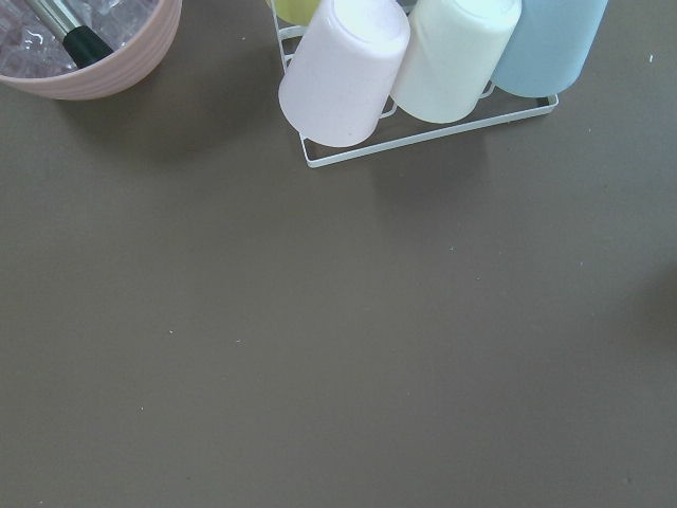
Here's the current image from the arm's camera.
lens-to-spot at (x=325, y=431) distance: 39.6 cm
the spot at (x=489, y=414) depth: 39.6 cm
lens-to-spot at (x=279, y=386) distance: 40.2 cm
